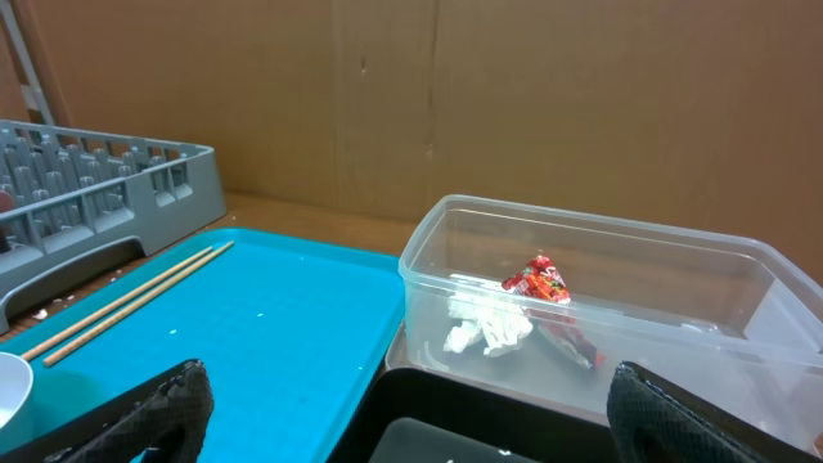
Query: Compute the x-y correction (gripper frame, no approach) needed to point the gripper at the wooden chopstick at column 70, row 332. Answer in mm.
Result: left 307 millimeters; down 168 millimeters
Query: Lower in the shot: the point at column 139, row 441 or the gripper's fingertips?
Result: the point at column 139, row 441
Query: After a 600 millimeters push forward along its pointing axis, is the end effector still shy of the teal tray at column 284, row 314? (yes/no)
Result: no
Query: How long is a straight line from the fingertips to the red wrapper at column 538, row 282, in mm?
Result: about 353 millimeters
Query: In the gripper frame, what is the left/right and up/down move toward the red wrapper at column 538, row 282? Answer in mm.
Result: right 130 millimeters; down 152 millimeters
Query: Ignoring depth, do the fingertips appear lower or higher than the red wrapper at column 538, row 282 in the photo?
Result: lower
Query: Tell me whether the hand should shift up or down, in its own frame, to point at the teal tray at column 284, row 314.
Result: down
